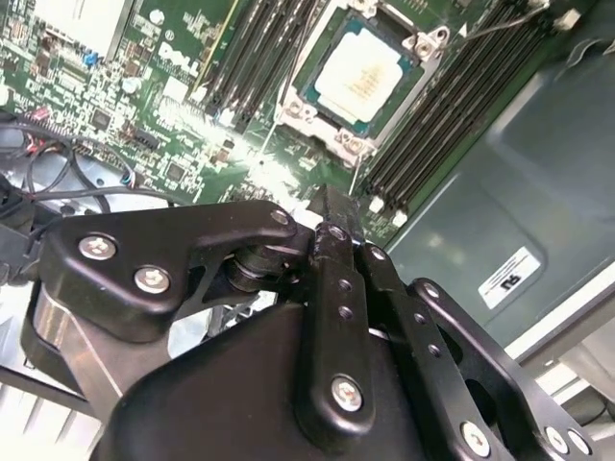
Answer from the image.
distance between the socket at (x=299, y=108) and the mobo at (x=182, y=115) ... 0.08 metres
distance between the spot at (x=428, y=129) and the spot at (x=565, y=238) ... 0.12 metres
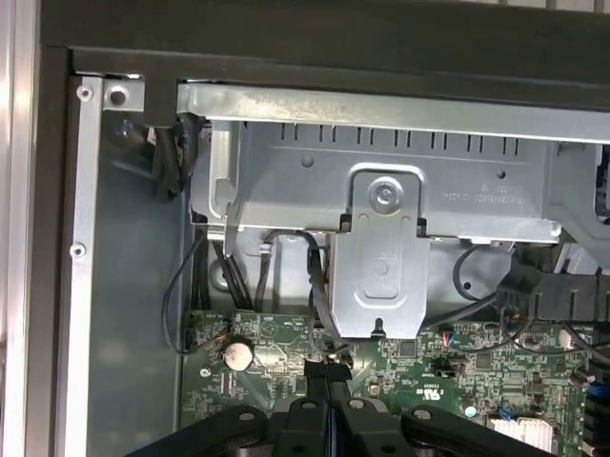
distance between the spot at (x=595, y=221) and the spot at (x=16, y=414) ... 0.41 metres
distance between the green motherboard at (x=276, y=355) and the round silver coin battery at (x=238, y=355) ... 0.03 metres
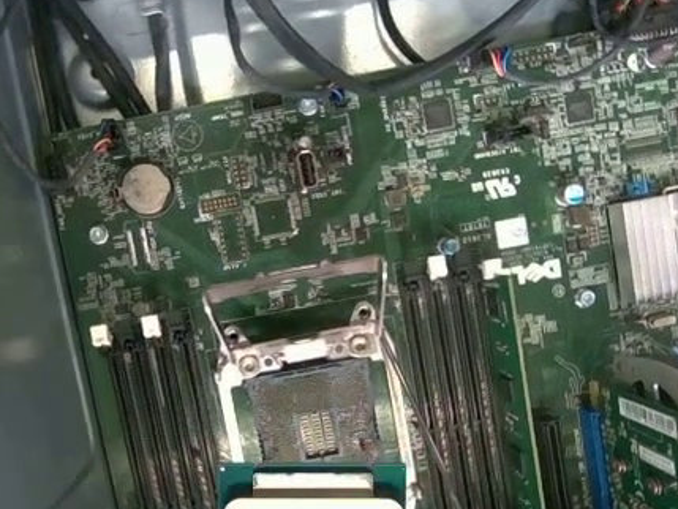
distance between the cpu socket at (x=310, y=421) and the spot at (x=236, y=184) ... 0.10 metres
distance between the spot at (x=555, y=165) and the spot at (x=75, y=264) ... 0.21 metres
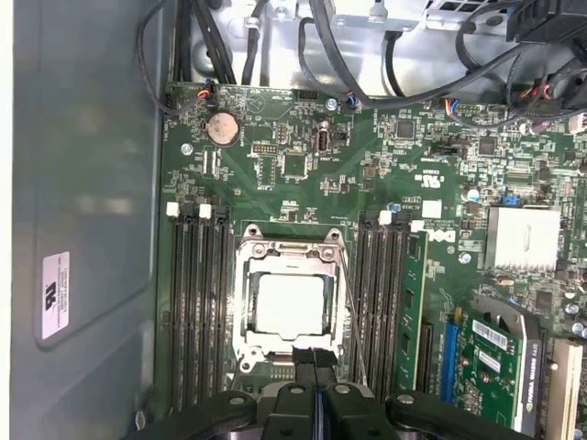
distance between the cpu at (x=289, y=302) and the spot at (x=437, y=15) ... 0.23 metres
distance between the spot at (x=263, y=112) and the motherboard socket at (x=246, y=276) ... 0.11 metres
